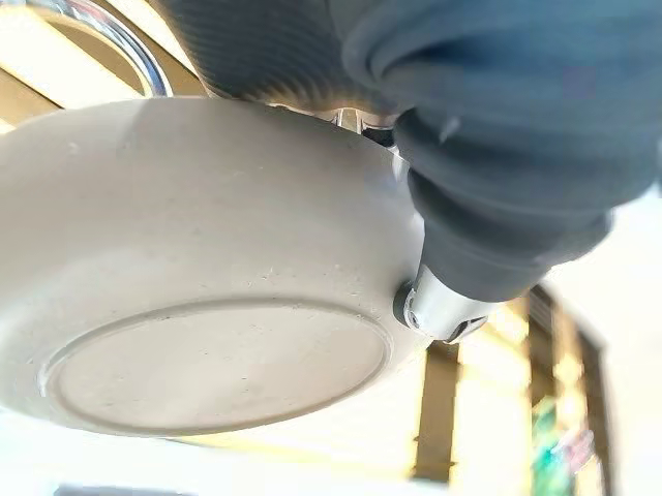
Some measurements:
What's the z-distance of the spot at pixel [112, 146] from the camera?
0.10m.

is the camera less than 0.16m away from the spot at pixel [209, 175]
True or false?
True.

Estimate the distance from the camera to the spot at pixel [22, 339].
0.11m.

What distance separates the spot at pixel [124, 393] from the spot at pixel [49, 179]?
0.10m.

